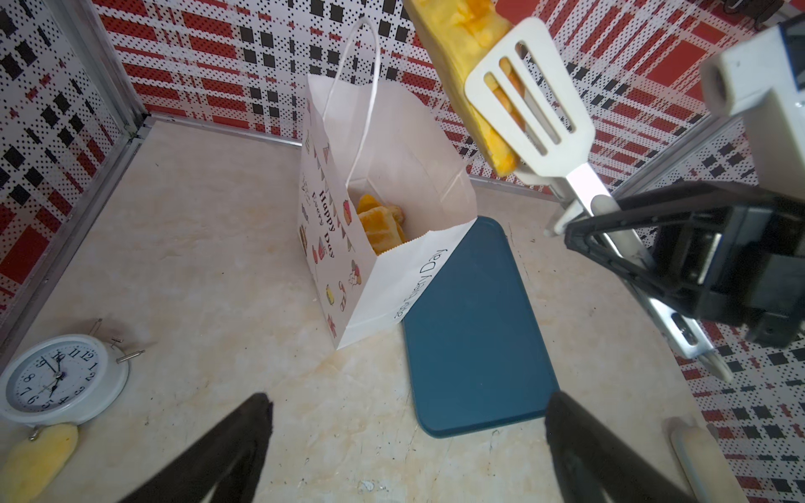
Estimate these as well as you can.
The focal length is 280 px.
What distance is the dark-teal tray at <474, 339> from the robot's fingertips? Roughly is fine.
~43 cm.
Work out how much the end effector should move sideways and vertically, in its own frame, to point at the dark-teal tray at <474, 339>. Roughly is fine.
Right by 12 cm, down by 27 cm.
